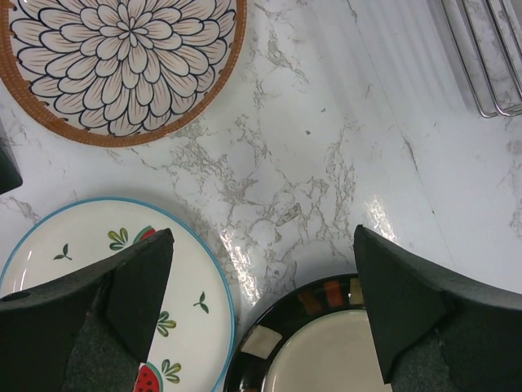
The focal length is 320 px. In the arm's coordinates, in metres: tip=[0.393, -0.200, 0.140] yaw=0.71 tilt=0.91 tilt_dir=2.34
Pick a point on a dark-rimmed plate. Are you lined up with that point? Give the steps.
Dark-rimmed plate: pixel (326, 347)
Where the gripper would land if lowered vertically: (274, 222)
Gap right in the image ≈ 0.044 m
Gap up in the image ≈ -0.104 m
Image right, in the arm's axes = (cos(yaw), sin(yaw)) = (cos(0.71), sin(0.71)) = (0.758, 0.652)
Image up, in the arm's axes = (-sin(yaw), cos(yaw)) = (-0.652, 0.758)
Move = gap right * image right + gap up * image up = 0.044 * (0.758, 0.652) + (-0.104) * (-0.652, 0.758) = (0.101, -0.050) m
Goal = tip + move = (0.393, -0.200) + (0.101, -0.050) = (0.494, -0.250) m
Length of the move = sqrt(0.101^2 + (-0.050)^2) = 0.113 m
Lined up (within 0.02 m)? 0.113 >= 0.02, so no
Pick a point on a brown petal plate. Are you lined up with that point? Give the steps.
Brown petal plate: pixel (122, 57)
Where the gripper would land if lowered vertically: (274, 222)
Gap right in the image ≈ -0.126 m
Gap up in the image ≈ 0.140 m
Image right, in the arm's axes = (cos(yaw), sin(yaw)) = (cos(0.71), sin(0.71)) = (0.758, 0.652)
Image up, in the arm's axes = (-sin(yaw), cos(yaw)) = (-0.652, 0.758)
Move = gap right * image right + gap up * image up = -0.126 * (0.758, 0.652) + 0.140 * (-0.652, 0.758) = (-0.187, 0.024) m
Goal = tip + move = (0.393, -0.200) + (-0.187, 0.024) = (0.206, -0.176) m
Length of the move = sqrt((-0.187)^2 + 0.024^2) = 0.189 m
Lined up (within 0.02 m)? 0.189 >= 0.02, so no
